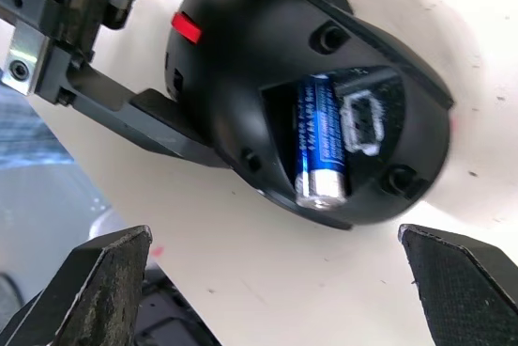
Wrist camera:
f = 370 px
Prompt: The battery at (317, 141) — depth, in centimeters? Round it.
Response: Its depth is about 11 cm.

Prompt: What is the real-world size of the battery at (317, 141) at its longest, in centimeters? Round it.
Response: It measures roughly 4 cm.

